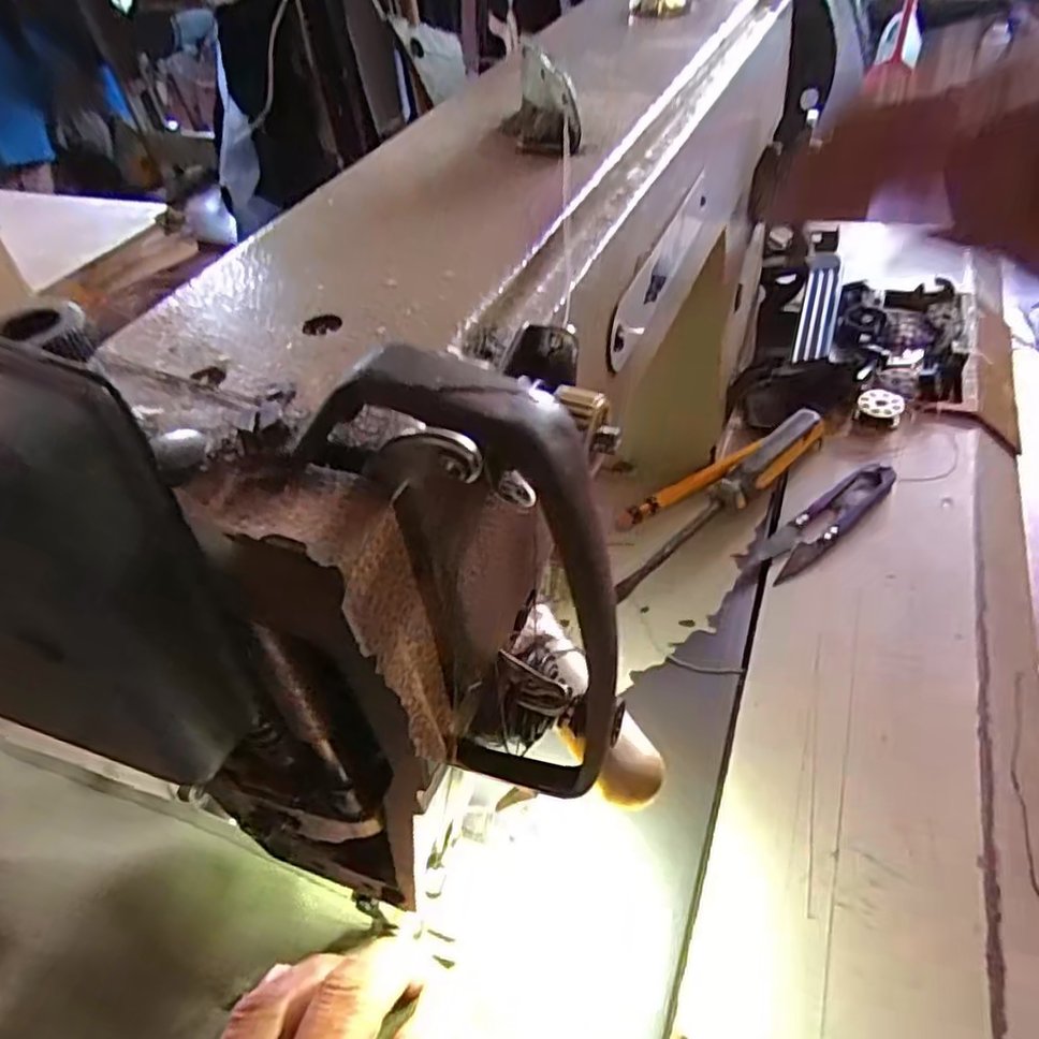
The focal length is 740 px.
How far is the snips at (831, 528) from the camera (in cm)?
37.8
